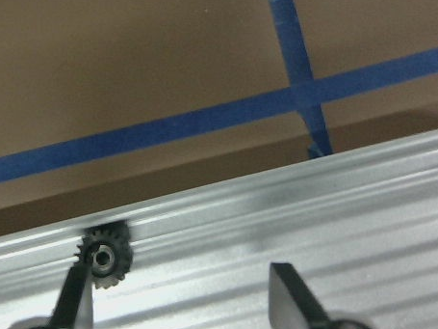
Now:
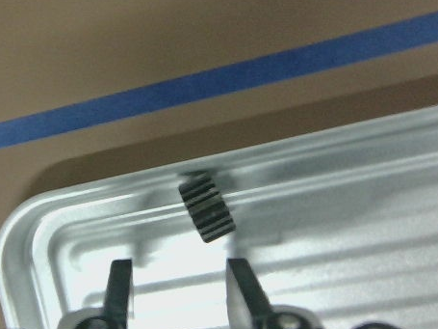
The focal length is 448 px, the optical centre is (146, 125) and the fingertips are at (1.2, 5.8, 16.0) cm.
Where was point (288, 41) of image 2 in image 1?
[158, 111]
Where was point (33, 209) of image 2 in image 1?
out of view
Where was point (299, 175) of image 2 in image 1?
[191, 223]
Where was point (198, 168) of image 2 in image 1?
[92, 223]
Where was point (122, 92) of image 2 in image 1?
[12, 155]
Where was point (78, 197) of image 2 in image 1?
out of view
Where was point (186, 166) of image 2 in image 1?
[79, 222]
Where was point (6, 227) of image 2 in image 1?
out of view
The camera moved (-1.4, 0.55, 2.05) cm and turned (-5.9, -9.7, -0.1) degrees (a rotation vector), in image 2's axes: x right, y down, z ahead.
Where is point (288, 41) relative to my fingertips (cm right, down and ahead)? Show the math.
Match in image 1: (158, 111)
Lens distortion: small
With the camera's turn undone = (158, 111) rotated by (5.9, 9.7, 0.1) degrees = (236, 64)
Shift in x = 236 − 288 = -52 px
Pixels from centre = 236 − 146 = 90 px
Depth = (focal length × move right − pixels from centre × move ahead) ÷ shift = (448 × (-1.4) − 90 × 2.05) ÷ (-52) = (-627.2 − 184.5) ÷ (-52) = -811.7 ÷ (-52) = 15.6 cm
Right of the camera = (x − centre x) × depth ÷ focal length = (288 − 146) × 15.6 ÷ 448 = 4.9 cm
Down from the camera = (y − centre y) × depth ÷ focal length = (41 − 125) × 15.6 ÷ 448 = -2.9 cm
Offset = (right, down, depth) − fingertips = (4.9, -2.9, 15.6) − (1.2, 5.8, 16.0) = (3.7, -8.7, -0.4) cm
Would closing now pinch that exact spot? no
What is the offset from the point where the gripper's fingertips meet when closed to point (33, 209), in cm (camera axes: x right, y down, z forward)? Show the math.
Match in image 1: out of view, so can't triangulate
Estimated depth ≈ 16.5 cm
Right of the camera = (x − centre x) × depth ÷ focal length = (33 − 146) × 16.5 ÷ 448 = -4.2 cm
Down from the camera = (y − centre y) × depth ÷ focal length = (209 − 125) × 16.5 ÷ 448 = 3.1 cm
Offset = (right, down, depth) − fingertips = (-4.2, 3.1, 16.5) − (1.2, 5.8, 16.0) = (-5.4, -2.7, 0.5) cm
Would closing now pinch that exact spot? no
